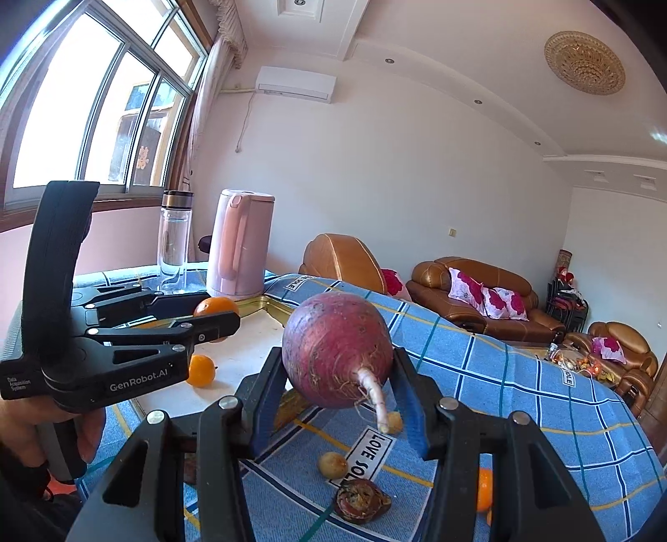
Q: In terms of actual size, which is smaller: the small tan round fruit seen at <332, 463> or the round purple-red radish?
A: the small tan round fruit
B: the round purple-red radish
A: A
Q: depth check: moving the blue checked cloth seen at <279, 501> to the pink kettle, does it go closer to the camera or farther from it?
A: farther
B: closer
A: A
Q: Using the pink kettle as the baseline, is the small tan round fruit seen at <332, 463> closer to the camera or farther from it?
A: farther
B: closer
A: B
